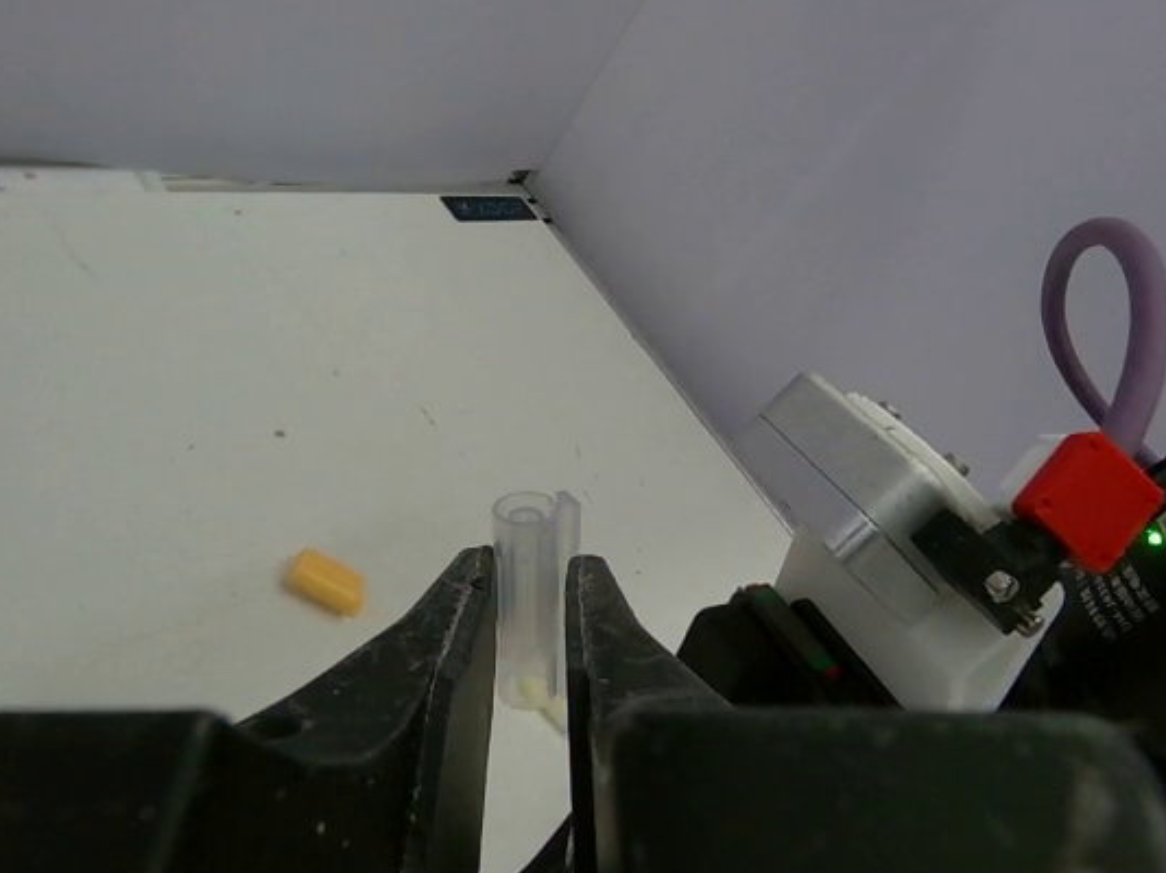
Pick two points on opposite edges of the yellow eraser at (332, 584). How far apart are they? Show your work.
Physical span ≈ 4.3 cm
Edges: (292, 563), (361, 600)
Span in pixels = √((361 − 292)² + (600 − 563)²) = 78 px
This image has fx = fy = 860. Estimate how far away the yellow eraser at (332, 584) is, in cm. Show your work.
Depth = focal length × physical span / span in pixels = 860 × 4.3 / 78 = 47.4 cm
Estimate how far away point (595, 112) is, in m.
0.858
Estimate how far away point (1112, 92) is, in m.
0.585
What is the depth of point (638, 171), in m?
0.840
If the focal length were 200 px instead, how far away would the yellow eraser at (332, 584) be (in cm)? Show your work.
Depth = focal length × physical span / span in pixels = 200 × 4.3 / 78 = 11.0 cm
